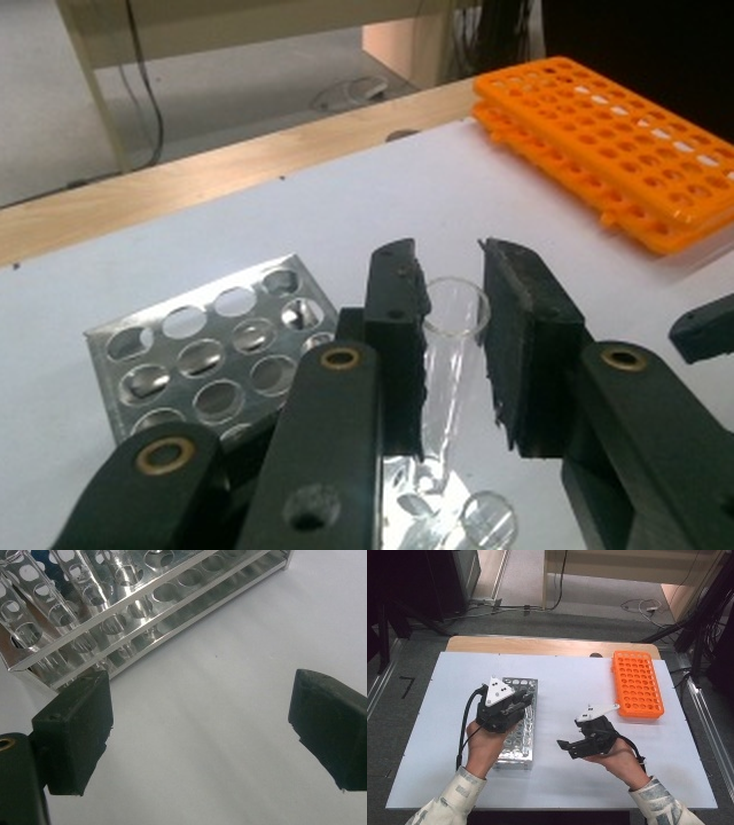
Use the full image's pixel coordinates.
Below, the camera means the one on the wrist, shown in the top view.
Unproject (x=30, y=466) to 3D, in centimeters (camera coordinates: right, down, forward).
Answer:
(-16.7, 9.5, 25.7)

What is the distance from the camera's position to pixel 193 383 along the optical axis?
0.205 metres

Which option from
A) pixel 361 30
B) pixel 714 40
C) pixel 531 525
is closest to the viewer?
pixel 531 525

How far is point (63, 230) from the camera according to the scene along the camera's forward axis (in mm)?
409

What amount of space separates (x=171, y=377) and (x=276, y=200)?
22.5cm

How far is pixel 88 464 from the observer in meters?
0.258

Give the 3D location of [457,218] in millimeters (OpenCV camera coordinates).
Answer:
(73, -45, 394)

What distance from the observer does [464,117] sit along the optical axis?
54.8 centimetres

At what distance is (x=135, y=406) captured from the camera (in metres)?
0.199

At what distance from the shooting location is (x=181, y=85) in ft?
6.659

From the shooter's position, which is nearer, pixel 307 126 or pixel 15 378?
pixel 15 378

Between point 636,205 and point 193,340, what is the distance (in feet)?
1.079

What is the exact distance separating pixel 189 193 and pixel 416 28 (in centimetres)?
174.2

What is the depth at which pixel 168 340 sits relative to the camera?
22.1 cm

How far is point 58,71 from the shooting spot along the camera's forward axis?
7.036 feet

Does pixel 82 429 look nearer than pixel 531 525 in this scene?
No

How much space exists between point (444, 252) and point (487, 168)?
124mm
